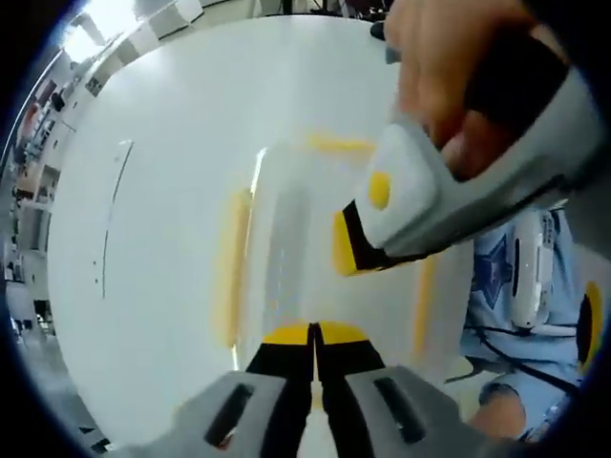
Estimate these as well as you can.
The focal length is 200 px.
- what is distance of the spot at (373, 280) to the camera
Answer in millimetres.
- roughly 211 mm
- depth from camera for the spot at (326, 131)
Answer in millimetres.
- roughly 242 mm
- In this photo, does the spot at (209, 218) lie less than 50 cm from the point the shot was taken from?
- yes
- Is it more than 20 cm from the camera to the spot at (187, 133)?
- yes
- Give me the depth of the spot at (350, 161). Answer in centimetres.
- roughly 23.4 cm
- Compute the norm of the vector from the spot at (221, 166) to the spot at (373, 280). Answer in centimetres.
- roughly 23.2 cm
